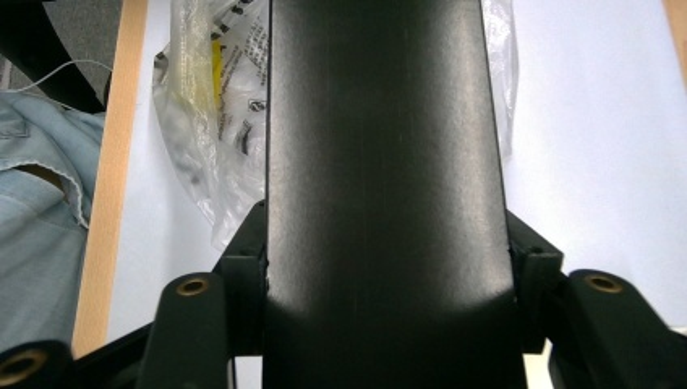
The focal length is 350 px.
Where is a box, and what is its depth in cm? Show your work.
Pixel: (381, 185)
Edges: (268, 194), (503, 194)
Span in the image = 503 - 268 = 235 px
Physical span ~ 5.1 cm
Distance from the camera = focal length * physical span / span in the image = 350 * 5.1 / 235 = 7.6 cm
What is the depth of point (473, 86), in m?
0.08
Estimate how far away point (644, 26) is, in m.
0.35
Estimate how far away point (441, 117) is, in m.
0.08
